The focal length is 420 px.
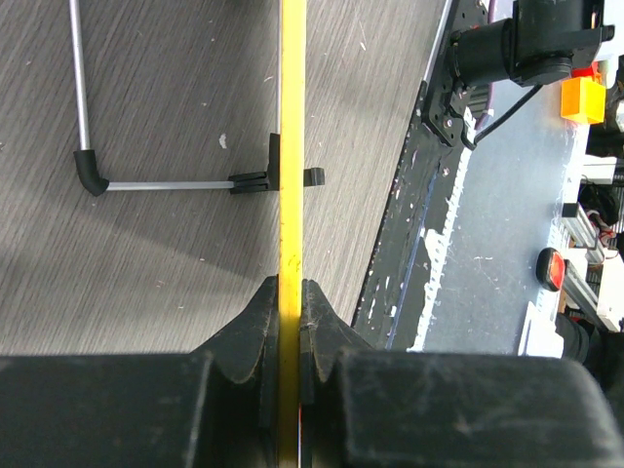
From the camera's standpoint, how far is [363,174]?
401 millimetres

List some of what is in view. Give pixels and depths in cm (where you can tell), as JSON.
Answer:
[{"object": "yellow strip", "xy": [292, 146], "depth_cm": 10.5}, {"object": "wire stand", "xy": [92, 166]}]

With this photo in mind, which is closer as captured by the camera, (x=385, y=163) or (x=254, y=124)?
(x=254, y=124)

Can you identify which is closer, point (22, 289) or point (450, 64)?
point (22, 289)

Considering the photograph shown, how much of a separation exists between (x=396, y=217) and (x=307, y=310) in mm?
347

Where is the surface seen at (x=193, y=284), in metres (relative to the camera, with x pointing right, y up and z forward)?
(-0.080, -0.034, 0.281)

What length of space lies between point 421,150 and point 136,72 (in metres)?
0.317

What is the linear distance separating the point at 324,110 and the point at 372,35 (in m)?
0.105

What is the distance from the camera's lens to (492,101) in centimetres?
58.6

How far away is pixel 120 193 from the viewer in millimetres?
244

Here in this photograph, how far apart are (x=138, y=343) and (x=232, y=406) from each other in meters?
0.238

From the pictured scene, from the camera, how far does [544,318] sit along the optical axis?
2.470 feet

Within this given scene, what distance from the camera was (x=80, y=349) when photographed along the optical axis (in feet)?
0.760

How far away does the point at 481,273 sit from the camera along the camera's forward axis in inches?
22.98

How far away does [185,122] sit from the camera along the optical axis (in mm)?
271

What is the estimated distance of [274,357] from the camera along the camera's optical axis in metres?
0.079

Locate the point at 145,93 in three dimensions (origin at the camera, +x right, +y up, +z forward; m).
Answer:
(-0.101, 0.086, 0.252)
